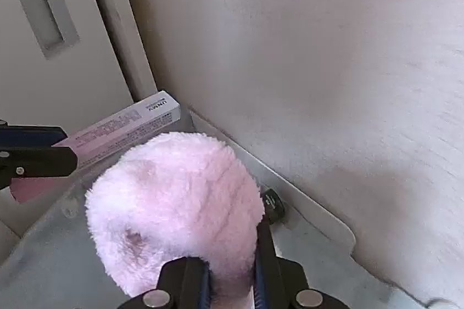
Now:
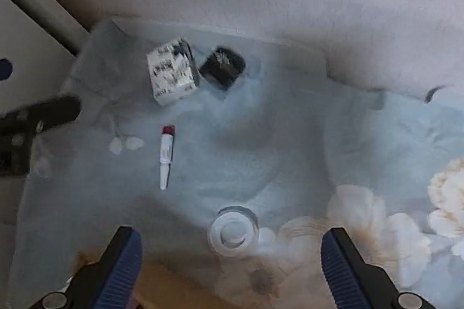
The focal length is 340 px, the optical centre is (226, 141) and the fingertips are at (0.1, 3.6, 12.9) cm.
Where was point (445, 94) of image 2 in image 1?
[444, 307]
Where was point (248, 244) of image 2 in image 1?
out of view
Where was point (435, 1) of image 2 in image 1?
out of view
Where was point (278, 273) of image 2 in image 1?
out of view
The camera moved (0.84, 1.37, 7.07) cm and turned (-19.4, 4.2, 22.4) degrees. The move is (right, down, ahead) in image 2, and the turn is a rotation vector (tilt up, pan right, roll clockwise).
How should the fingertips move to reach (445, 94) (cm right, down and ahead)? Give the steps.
Match in image 1: (444, 307)
Lens distortion: too large to triangulate
Depth by eye ≈ 23.8 cm
Right of the camera ≈ 18.1 cm
Down from the camera ≈ -3.9 cm
From the fingertips = (right, down, depth) - fingertips = (18.1, -3.9, 23.8) - (0.1, 3.6, 12.9) = (18.0, -7.5, 10.9) cm
Is that point where the fingertips would close? no
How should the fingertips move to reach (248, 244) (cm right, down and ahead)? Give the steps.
Match in image 1: out of view, so can't triangulate
Depth by eye ≈ 27.2 cm
Right of the camera ≈ 1.8 cm
Down from the camera ≈ 8.5 cm
From the fingertips = (right, down, depth) - fingertips = (1.8, 8.5, 27.2) - (0.1, 3.6, 12.9) = (1.7, 4.9, 14.3) cm
Is that point where the fingertips would close? no
